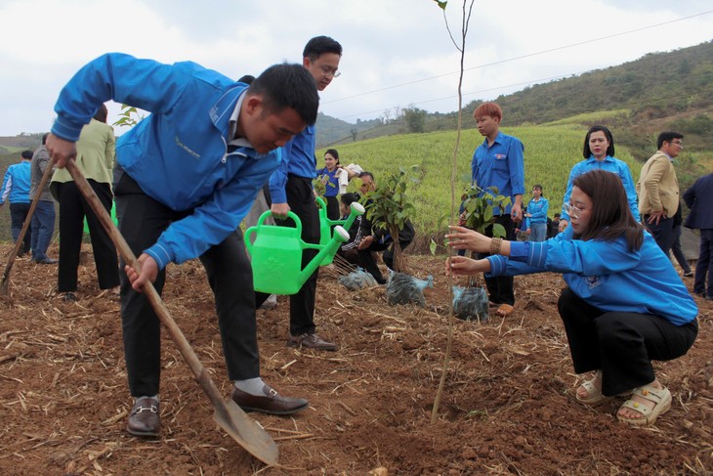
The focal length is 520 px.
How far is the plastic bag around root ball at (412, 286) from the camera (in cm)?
426.2
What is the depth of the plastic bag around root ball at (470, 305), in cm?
391.2
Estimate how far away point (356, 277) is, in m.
4.973
